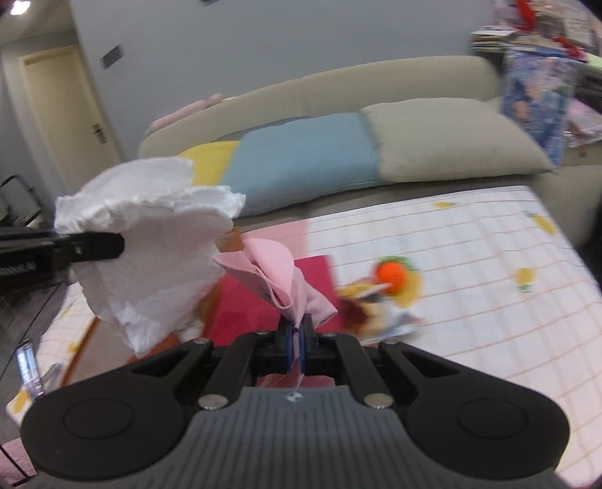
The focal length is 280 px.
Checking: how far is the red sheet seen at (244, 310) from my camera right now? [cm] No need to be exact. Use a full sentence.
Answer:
As far as I can tell, the red sheet seen at (244, 310) is 26 cm from the camera.
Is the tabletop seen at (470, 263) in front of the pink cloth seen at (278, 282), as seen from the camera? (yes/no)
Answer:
No.
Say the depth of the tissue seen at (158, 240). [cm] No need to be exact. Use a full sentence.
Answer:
The distance between the camera and the tissue seen at (158, 240) comes out to 16 cm.
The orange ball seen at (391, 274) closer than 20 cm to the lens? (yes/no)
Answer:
No.
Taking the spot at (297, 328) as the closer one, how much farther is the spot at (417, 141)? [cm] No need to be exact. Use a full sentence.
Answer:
Relative to the spot at (297, 328), the spot at (417, 141) is further back by 42 cm.
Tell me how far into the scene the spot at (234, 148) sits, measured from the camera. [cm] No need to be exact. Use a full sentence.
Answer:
The spot at (234, 148) appears at a camera distance of 86 cm.
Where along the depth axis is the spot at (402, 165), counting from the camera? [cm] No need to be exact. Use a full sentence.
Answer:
The depth at the spot at (402, 165) is 53 cm.
